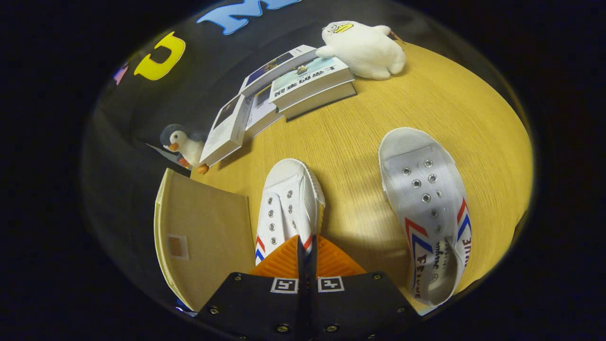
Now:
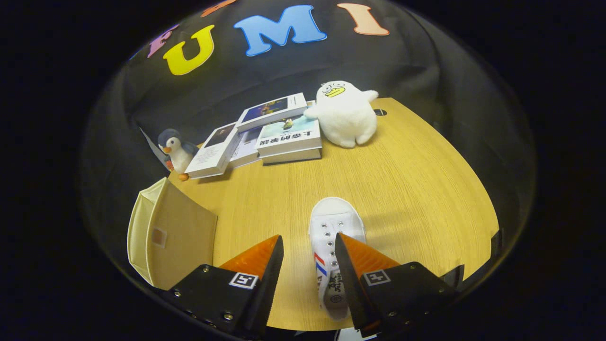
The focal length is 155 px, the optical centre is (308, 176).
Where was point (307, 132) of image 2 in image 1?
[330, 67]
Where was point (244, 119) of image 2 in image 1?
[248, 83]
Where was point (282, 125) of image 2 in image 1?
[294, 72]
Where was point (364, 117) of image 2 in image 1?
[389, 44]
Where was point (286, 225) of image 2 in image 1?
[342, 186]
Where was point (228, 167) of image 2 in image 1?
[246, 138]
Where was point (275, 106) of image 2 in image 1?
[278, 61]
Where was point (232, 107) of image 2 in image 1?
[231, 83]
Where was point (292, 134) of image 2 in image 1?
[311, 74]
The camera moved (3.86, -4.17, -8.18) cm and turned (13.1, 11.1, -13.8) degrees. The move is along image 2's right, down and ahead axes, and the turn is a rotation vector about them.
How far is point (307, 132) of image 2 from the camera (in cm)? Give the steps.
Same point in image 1: (330, 67)
Lens distortion: too large to triangulate
Estimated depth ≈ 33.8 cm
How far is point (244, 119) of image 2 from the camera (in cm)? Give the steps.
Same point in image 1: (248, 83)
Lens distortion: too large to triangulate
Estimated depth ≈ 43.9 cm
